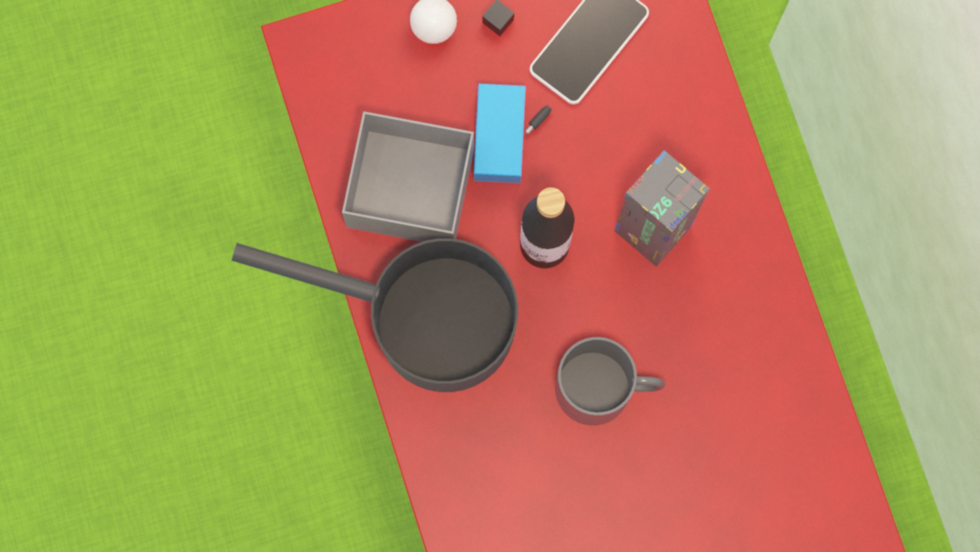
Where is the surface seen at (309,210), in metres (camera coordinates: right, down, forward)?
(-0.300, -0.109, 3.334)

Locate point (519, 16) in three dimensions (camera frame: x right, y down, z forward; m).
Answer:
(0.036, -0.320, 2.470)

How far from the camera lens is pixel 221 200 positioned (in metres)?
3.337

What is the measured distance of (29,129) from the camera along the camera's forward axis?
335.9 centimetres

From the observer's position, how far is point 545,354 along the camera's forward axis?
2.391m

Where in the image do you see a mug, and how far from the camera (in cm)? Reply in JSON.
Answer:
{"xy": [598, 381], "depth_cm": 238.1}

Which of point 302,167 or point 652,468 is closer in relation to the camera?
point 652,468

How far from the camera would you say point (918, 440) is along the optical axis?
3232 millimetres

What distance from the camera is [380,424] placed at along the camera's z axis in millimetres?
3267

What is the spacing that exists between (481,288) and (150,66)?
3.894 ft

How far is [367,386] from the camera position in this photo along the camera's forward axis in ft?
10.758

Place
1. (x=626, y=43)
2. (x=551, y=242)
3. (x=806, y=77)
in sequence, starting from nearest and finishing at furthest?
(x=551, y=242)
(x=626, y=43)
(x=806, y=77)

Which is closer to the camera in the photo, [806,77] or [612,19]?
[612,19]

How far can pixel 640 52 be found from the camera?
2.462m

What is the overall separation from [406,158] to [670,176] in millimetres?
368

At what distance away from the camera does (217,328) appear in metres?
3.296

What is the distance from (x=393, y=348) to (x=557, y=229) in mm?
274

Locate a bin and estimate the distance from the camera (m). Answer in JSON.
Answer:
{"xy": [408, 178], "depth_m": 2.428}

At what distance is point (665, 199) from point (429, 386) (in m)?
0.359
